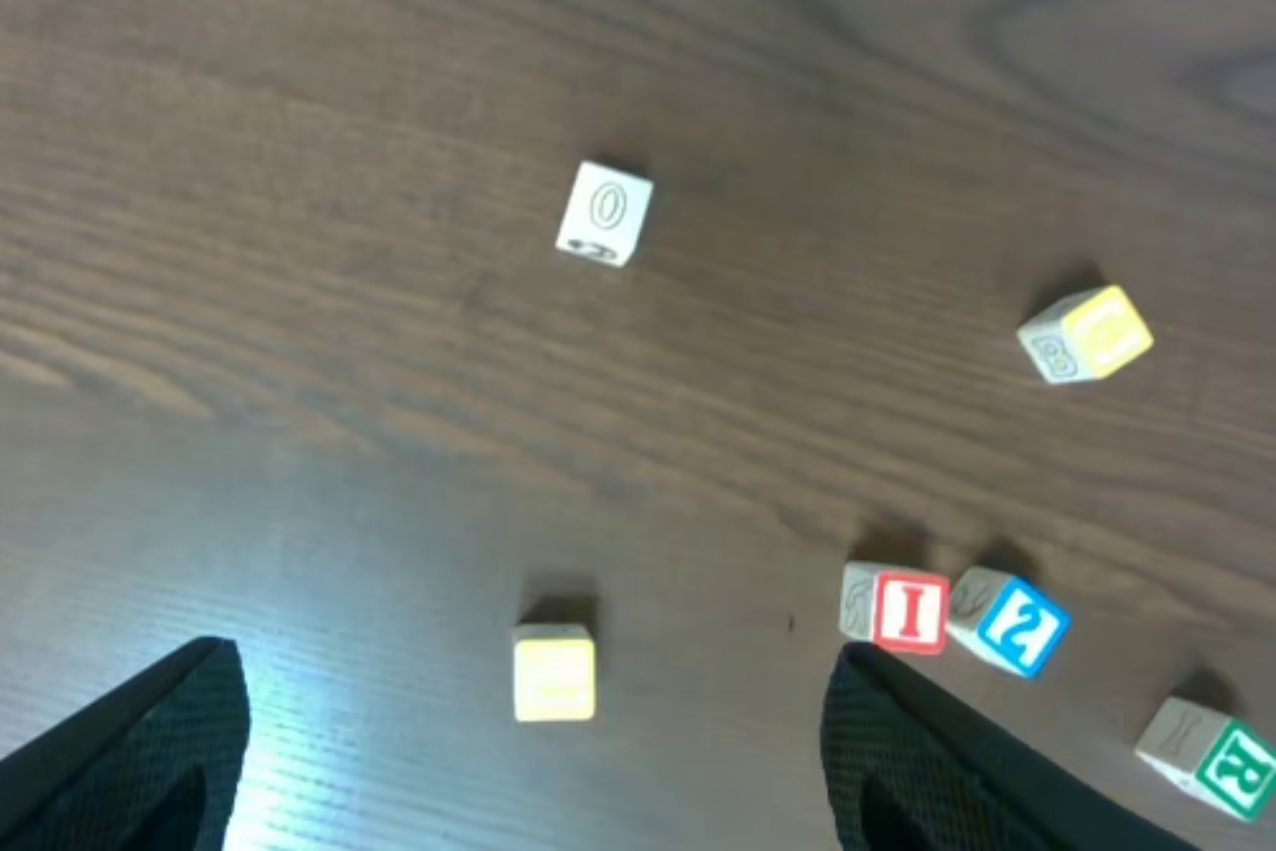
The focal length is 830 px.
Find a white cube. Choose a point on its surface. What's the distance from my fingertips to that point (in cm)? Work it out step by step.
Where the fingertips would meet: at (519, 685), depth ≈ 9.5 cm
White cube: at (609, 200), depth ≈ 33.0 cm
Forward = object depth - fingertip depth = 33.0 - 9.5 = 23.5 cm
Right of the fingertips ≈ 3.4 cm
Down from the fingertips ≈ -11.1 cm
Total distance = sqrt(forward^2 + right^2 + down^2) = sqrt(23.5^2 + 3.4^2 + (-11.1)^2) = 26.2 cm
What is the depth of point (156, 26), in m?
0.356
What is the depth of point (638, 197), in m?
0.330
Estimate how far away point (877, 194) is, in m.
0.367
